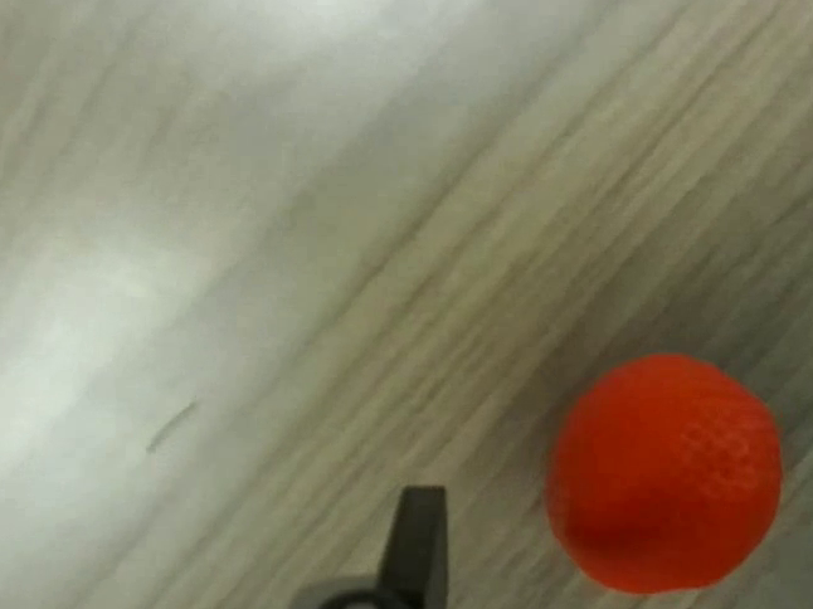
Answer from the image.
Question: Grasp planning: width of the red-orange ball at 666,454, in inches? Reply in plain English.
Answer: A gripper closing on the red-orange ball at 666,454 needs an opening of about 1.6 in.

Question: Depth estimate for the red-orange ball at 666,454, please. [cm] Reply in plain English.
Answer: The distance from the camera to the red-orange ball at 666,454 is 15.5 cm.

